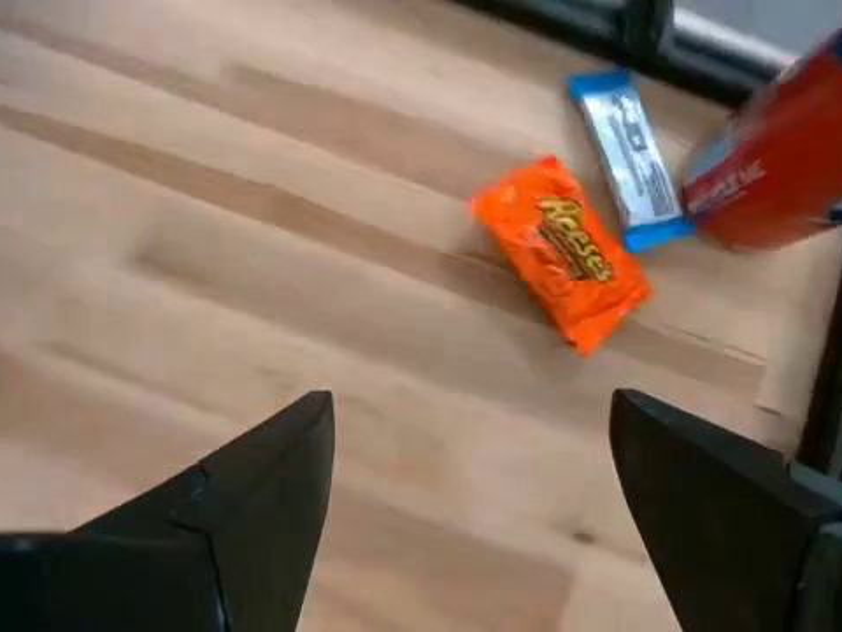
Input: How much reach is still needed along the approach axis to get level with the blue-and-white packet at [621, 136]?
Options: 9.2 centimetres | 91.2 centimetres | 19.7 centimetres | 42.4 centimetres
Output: 19.7 centimetres
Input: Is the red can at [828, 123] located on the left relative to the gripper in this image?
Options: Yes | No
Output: No
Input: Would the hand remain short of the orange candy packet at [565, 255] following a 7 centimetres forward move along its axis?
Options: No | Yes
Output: Yes
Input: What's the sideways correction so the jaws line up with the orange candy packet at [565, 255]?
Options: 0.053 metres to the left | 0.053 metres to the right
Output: 0.053 metres to the right
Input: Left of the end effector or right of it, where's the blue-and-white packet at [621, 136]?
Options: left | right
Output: right
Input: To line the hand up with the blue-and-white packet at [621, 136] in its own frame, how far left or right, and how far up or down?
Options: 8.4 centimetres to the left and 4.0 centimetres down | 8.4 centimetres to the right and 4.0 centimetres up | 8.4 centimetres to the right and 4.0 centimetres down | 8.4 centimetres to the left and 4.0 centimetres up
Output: 8.4 centimetres to the right and 4.0 centimetres up
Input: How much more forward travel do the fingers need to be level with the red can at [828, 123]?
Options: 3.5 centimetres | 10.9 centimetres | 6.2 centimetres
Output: 10.9 centimetres
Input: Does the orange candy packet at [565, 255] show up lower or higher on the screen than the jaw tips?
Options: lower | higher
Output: higher
